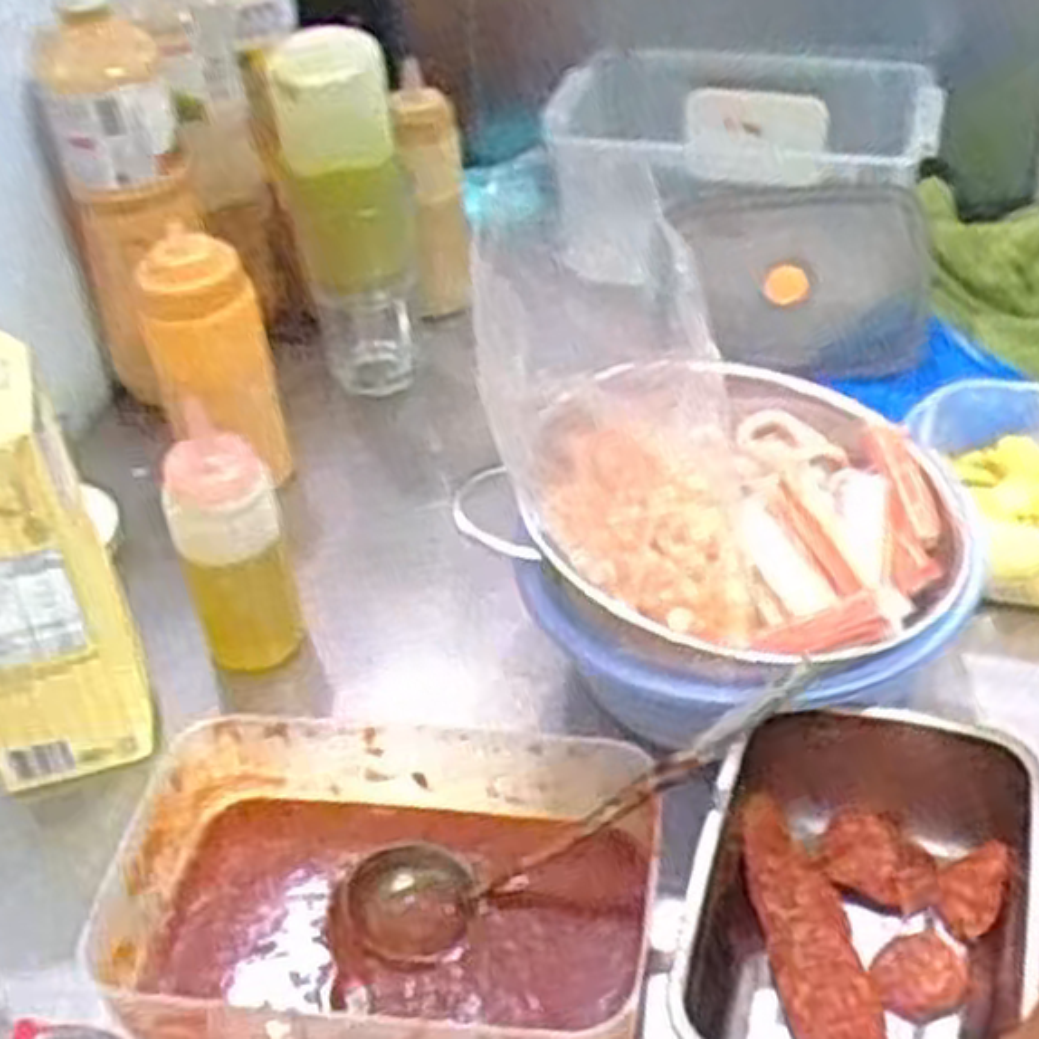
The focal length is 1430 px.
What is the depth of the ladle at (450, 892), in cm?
60.4
